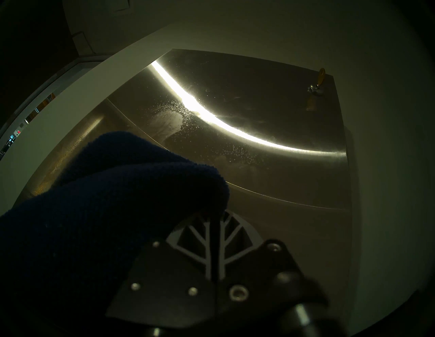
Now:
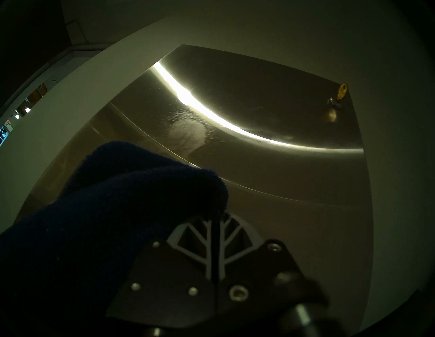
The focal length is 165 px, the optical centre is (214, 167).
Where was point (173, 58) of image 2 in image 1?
[163, 61]
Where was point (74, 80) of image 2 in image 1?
[78, 87]
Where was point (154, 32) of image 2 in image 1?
[153, 41]
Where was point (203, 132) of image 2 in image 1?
[181, 120]
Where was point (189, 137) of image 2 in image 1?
[167, 125]
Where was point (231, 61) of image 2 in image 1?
[215, 60]
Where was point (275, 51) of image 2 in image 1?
[266, 51]
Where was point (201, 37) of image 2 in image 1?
[196, 43]
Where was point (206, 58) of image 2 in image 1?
[193, 59]
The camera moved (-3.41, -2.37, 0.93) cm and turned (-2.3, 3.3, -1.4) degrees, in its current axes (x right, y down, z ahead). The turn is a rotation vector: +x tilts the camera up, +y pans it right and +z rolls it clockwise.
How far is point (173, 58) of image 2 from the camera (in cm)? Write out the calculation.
Match in image 1: (163, 61)
Lens distortion: too large to triangulate
Depth: about 24.8 cm
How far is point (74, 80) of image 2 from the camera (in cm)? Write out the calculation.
Match in image 1: (78, 87)
Lens distortion: too large to triangulate
Depth: about 32.0 cm
